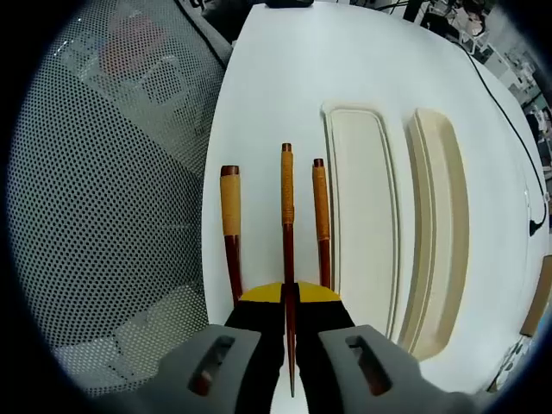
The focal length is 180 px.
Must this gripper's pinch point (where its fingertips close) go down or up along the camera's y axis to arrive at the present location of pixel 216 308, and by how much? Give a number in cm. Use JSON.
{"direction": "down", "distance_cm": 3.2}

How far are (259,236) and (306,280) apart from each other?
4.8 centimetres

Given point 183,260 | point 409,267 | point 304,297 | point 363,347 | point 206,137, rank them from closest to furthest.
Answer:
point 363,347 < point 304,297 < point 409,267 < point 183,260 < point 206,137

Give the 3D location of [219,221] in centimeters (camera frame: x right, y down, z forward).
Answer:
(-5.2, 1.5, 13.7)

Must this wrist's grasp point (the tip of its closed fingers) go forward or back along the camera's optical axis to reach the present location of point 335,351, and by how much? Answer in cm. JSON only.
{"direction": "back", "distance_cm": 8.1}

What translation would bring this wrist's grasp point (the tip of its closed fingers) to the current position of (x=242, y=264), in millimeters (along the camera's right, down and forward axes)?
(-43, -8, 2)

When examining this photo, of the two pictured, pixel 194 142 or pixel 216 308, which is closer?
pixel 216 308

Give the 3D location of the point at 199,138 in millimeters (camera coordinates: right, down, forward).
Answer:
(-89, -66, 167)

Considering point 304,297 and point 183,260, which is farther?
point 183,260

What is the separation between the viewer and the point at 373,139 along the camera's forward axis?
14.0 centimetres

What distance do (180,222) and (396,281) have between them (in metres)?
0.20

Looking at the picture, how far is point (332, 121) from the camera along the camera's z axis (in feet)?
0.48

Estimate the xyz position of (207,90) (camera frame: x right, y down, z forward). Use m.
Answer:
(-0.089, -0.127, 0.168)

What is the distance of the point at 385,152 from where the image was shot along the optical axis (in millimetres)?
136

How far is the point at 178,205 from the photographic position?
0.486 ft

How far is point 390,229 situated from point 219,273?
0.14m

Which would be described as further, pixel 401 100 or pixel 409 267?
pixel 401 100

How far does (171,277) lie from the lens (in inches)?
5.20

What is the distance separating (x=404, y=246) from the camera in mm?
122

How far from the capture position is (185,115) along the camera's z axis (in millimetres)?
149

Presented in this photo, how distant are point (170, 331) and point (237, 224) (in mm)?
131

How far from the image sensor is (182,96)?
5.59 inches

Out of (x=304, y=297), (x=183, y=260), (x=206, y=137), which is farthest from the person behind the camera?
(x=206, y=137)

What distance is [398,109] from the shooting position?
0.15 m

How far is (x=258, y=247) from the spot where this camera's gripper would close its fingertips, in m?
0.04

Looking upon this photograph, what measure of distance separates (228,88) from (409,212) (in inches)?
8.44

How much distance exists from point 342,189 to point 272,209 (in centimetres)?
5.6
